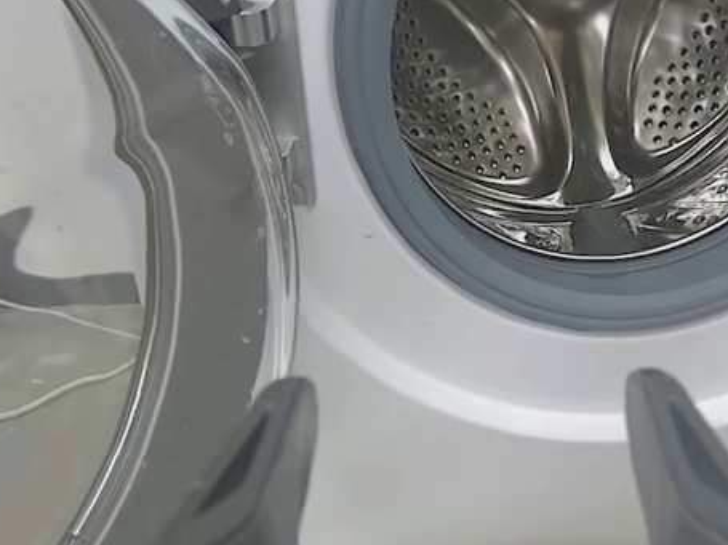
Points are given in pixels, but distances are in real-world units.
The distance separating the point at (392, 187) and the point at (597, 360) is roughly 18 cm.
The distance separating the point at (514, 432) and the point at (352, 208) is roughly 19 cm.
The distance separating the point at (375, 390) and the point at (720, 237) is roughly 25 cm.
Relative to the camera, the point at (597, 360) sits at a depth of 52 cm.
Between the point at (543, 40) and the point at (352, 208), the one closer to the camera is the point at (352, 208).
